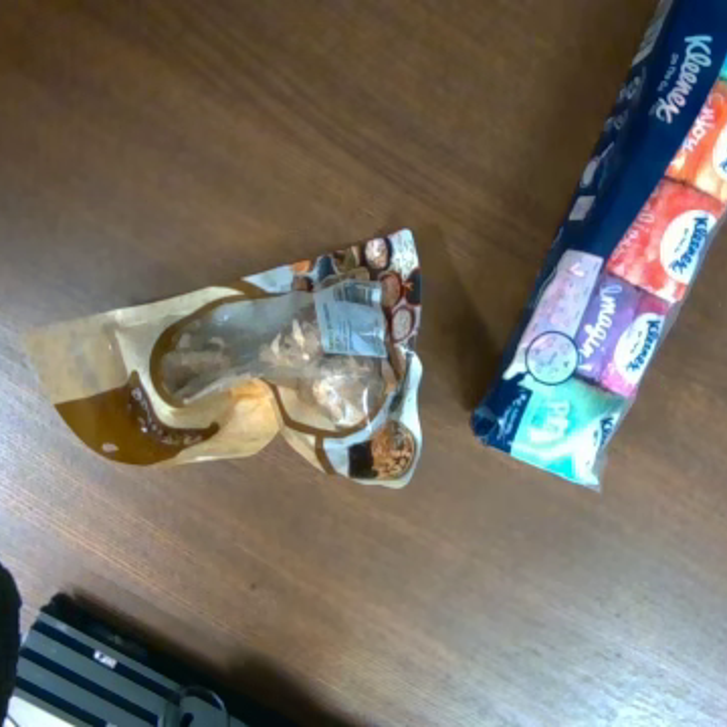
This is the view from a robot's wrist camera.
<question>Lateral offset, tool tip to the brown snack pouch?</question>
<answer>Left 8 cm</answer>
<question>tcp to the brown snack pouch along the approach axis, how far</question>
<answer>25 cm</answer>
